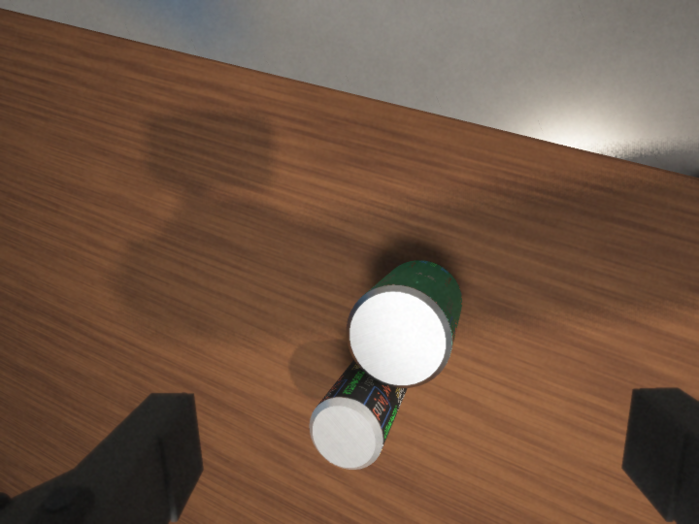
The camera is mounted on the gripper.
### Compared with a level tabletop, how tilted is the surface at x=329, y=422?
Approximately 0 deg

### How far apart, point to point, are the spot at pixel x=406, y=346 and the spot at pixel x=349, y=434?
Approximately 69 mm

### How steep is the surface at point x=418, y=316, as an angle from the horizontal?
Approximately 0 deg

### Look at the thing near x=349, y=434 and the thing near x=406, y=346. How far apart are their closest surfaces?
Approximately 7 mm

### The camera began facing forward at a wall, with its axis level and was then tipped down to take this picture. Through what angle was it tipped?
Approximately 69 deg

